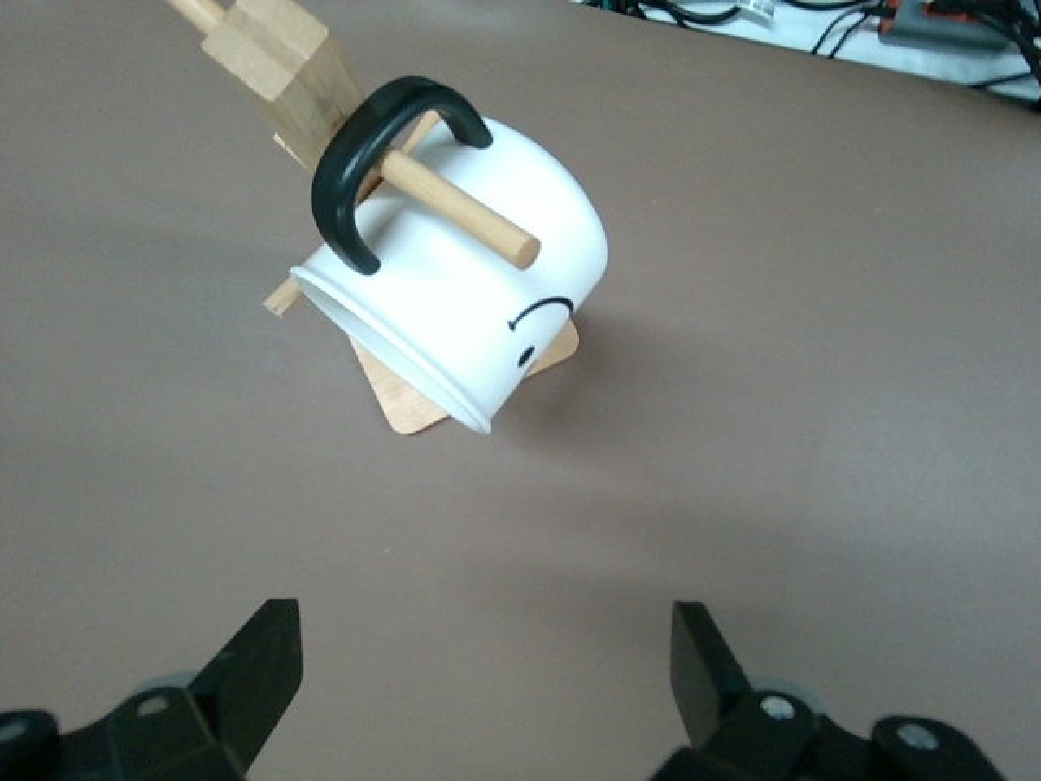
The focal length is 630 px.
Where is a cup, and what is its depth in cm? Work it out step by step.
Pixel: (457, 321)
Opposite edges: (325, 157), (561, 328)
Size in pixels = √((561 − 325)² + (328 − 157)²) = 291 px
Actual size ≈ 10.1 cm
Depth = focal length × actual size ÷ size in pixels = 630 × 10.1 ÷ 291 = 21.9 cm
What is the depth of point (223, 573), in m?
0.493
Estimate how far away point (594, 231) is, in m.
0.227
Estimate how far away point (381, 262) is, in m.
0.203
